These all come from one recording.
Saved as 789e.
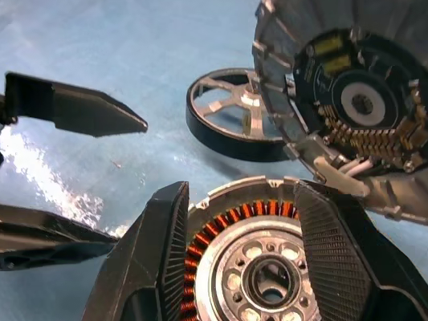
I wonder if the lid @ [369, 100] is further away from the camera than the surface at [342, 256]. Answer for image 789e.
Yes
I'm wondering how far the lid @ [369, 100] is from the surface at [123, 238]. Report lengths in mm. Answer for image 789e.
They're about 87 millimetres apart.
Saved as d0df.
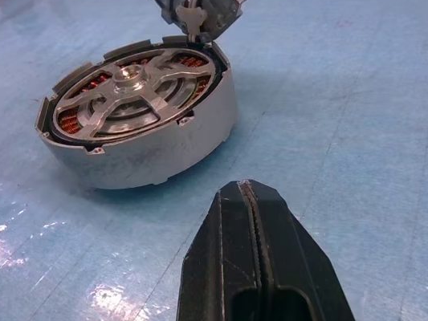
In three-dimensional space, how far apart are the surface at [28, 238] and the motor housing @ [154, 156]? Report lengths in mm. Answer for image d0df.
75 millimetres or so.
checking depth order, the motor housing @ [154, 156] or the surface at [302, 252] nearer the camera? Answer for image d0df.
That would be the surface at [302, 252].
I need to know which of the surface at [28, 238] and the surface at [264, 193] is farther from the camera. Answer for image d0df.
The surface at [28, 238] is the farther one.
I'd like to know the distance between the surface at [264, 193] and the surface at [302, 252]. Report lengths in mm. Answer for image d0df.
23 millimetres
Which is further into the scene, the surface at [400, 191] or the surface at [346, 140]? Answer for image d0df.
That's the surface at [346, 140].
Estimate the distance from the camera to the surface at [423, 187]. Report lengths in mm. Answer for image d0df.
Close to 124 millimetres.
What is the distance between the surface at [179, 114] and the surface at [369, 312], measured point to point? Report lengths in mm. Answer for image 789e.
Around 208 millimetres.
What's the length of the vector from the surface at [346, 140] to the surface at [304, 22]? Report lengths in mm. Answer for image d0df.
The distance is about 138 millimetres.
